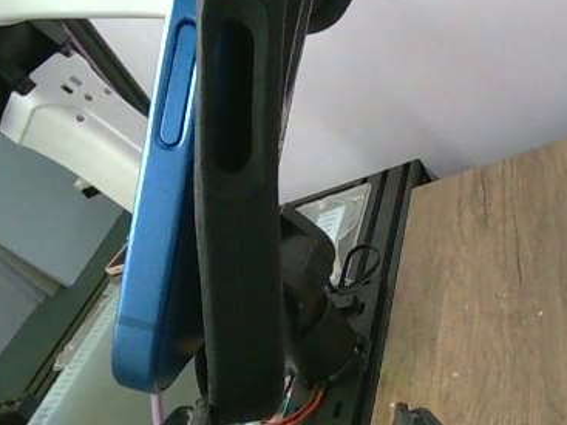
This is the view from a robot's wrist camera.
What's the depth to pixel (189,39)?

88 mm.

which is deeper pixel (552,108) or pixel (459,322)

Pixel (552,108).

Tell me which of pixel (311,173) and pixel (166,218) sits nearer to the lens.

Pixel (166,218).

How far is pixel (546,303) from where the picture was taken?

454 mm.

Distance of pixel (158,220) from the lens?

91 mm.

